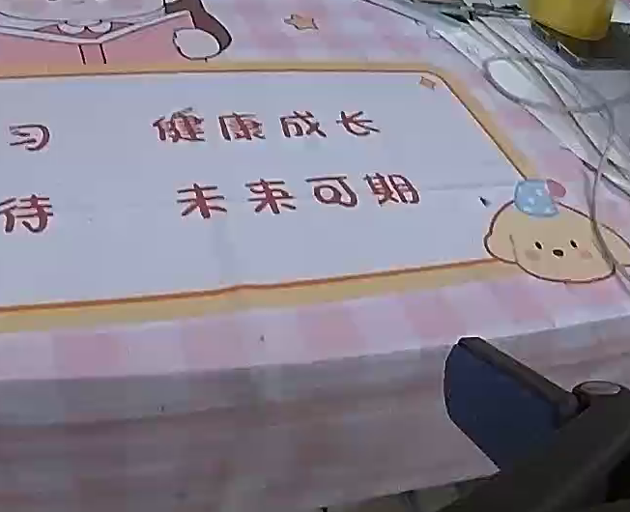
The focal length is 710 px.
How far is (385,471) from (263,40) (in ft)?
1.028

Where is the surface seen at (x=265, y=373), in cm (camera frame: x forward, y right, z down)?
(30.3, -2.0, 5.0)

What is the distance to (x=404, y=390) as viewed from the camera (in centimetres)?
33.8

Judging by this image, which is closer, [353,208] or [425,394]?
[425,394]

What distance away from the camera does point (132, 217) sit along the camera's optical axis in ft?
1.135

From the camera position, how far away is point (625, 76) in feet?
1.862

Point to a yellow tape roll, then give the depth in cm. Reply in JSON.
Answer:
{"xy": [569, 1], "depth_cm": 58.1}

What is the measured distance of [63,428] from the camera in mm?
283

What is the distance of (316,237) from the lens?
14.38 inches

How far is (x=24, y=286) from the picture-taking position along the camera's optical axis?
0.300 m

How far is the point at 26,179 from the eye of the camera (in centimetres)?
34.9

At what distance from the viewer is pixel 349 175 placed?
0.408 metres

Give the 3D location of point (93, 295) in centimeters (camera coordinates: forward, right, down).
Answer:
(30.7, -9.7, 1.8)

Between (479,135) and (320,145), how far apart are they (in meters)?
0.119

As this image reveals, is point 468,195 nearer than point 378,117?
Yes

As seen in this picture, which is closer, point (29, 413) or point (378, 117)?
point (29, 413)

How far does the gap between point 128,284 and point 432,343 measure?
0.141 meters

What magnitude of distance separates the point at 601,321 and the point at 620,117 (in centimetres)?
22.1
